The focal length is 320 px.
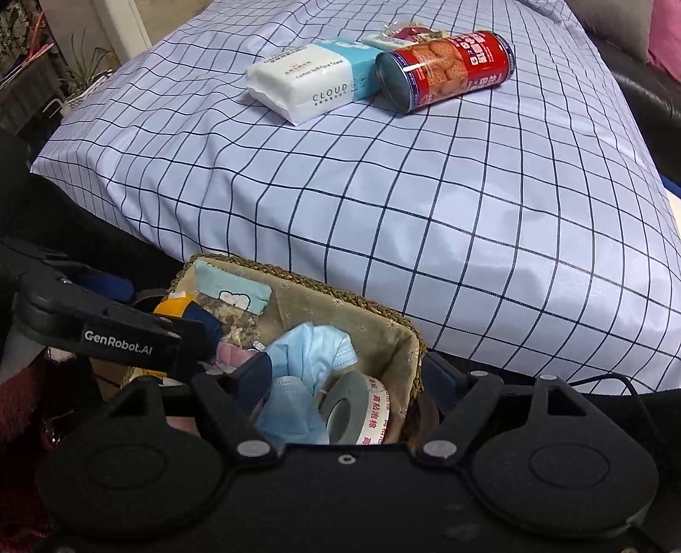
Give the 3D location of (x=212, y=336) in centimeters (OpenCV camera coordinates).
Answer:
(-11.5, 4.7, 24.7)

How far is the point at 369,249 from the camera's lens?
24.0cm

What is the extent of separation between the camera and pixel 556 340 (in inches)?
8.46

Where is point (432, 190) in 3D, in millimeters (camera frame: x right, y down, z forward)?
(65, -70, 236)

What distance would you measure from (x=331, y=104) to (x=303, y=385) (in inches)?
11.12

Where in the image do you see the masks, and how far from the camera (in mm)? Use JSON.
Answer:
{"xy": [311, 349], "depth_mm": 253}

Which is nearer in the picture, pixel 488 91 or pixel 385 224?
pixel 385 224

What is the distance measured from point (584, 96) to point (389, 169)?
1.133ft

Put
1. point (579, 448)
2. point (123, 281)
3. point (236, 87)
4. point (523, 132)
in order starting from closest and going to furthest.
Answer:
1. point (579, 448)
2. point (123, 281)
3. point (523, 132)
4. point (236, 87)

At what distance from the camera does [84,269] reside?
17.3 cm

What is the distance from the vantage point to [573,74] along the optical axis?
0.32 m

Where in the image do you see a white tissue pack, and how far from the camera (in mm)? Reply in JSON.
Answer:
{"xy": [311, 80], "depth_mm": 270}

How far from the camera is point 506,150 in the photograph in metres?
0.26

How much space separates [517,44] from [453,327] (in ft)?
1.59

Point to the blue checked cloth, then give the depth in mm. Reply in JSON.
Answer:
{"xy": [426, 191], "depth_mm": 236}

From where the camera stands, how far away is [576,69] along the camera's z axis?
0.34 meters

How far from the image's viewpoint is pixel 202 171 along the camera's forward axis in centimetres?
28.2

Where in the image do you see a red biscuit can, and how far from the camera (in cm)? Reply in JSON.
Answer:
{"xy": [447, 68], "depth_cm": 26.4}

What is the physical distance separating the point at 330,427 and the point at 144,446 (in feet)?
0.72

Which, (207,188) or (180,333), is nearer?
(180,333)

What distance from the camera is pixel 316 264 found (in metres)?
0.26
